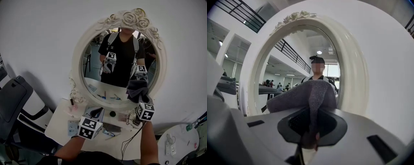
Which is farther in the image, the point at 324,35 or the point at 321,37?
the point at 321,37

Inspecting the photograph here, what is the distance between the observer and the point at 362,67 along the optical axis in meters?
0.068

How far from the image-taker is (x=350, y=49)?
0.078 meters

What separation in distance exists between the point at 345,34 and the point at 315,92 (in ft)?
0.479

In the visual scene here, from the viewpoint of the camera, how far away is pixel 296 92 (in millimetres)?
106

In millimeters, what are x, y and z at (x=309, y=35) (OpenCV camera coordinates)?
(-133, -3821, 3504)

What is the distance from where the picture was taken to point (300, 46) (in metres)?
3.774

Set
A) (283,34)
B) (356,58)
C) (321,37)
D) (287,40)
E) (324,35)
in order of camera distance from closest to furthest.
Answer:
(356,58)
(324,35)
(283,34)
(287,40)
(321,37)

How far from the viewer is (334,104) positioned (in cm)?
9.6

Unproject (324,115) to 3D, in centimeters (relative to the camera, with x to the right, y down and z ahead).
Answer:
(2.2, 5.2, 7.7)

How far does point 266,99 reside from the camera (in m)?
0.744

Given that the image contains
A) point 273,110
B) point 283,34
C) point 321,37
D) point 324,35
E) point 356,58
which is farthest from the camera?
point 321,37

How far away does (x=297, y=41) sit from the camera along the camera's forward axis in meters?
3.312

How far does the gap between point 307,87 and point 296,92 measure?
0.079ft

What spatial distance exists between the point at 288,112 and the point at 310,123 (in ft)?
0.193

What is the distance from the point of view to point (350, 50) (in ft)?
0.255

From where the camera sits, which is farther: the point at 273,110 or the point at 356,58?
the point at 273,110

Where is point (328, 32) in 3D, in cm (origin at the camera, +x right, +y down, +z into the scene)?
(4.9, -14.3, 11.4)

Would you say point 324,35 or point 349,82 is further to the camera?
point 324,35

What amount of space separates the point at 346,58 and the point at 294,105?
135mm

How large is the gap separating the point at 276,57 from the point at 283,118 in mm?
3109

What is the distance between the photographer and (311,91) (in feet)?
0.331
